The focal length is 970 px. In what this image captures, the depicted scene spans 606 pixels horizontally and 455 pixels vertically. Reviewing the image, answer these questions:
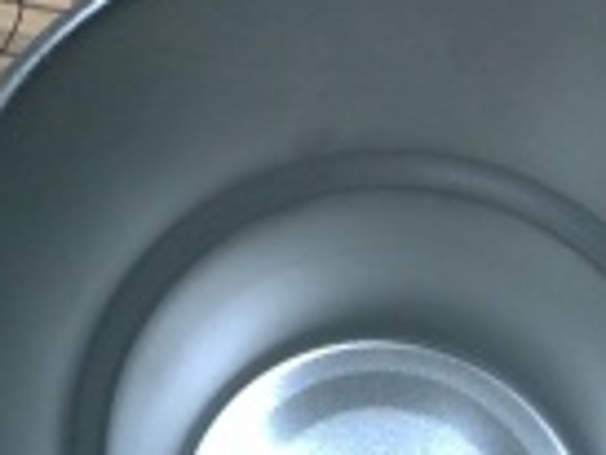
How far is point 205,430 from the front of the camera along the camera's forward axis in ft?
0.38

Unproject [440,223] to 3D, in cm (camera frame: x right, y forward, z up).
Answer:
(1.5, 10.9, 0.1)

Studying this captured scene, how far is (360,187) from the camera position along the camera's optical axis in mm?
107

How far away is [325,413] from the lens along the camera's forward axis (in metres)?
0.12

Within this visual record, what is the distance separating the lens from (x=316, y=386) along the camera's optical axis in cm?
12.0

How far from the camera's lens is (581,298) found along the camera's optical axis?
0.10 meters

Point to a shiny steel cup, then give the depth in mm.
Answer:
(418, 174), 106 mm

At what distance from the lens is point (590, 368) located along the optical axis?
105mm

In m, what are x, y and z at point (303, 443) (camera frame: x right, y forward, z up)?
(0.000, 0.116, -0.025)

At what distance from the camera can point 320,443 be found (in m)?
0.12

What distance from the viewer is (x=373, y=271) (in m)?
0.12
